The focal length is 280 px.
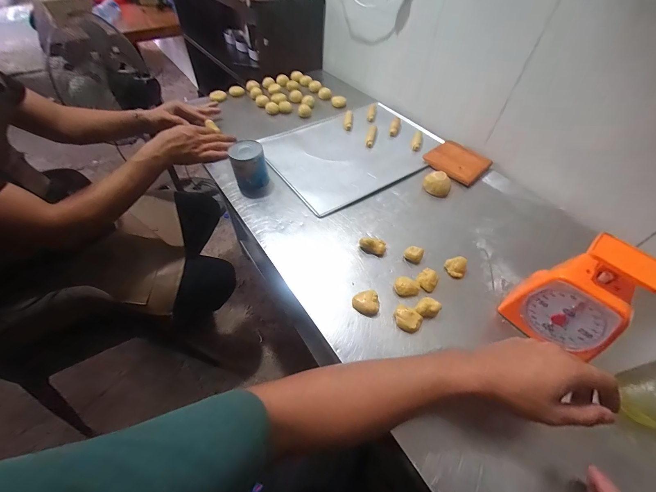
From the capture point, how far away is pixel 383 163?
27.62 inches

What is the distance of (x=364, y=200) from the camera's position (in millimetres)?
611

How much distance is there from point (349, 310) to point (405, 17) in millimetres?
803

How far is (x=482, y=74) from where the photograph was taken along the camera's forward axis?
0.661 m

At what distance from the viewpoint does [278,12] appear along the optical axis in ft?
3.201

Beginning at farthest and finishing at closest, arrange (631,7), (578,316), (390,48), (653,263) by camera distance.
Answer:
(390,48)
(631,7)
(578,316)
(653,263)

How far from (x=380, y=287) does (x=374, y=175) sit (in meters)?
0.301

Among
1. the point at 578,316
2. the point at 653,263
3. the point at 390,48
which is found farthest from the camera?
the point at 390,48

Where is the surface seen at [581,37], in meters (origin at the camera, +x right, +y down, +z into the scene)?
(0.496, -0.408, 0.542)

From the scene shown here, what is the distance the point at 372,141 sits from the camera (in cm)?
76.2

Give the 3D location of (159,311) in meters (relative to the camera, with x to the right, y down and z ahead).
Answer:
(-0.453, 0.177, 0.747)

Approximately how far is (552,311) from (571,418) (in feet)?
0.536

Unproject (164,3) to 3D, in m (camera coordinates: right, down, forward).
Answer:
(-1.181, -1.754, 2.002)

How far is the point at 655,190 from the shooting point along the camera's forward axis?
52.3cm

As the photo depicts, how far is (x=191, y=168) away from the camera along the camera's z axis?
1.799 meters

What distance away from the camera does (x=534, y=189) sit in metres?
0.661

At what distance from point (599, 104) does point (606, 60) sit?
0.254ft

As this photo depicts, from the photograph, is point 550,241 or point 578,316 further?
point 550,241

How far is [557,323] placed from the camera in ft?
1.297

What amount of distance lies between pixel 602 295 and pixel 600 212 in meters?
0.354

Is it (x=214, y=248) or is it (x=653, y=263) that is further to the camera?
(x=214, y=248)

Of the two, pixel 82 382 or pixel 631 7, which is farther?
pixel 82 382

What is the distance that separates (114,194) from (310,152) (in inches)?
18.16
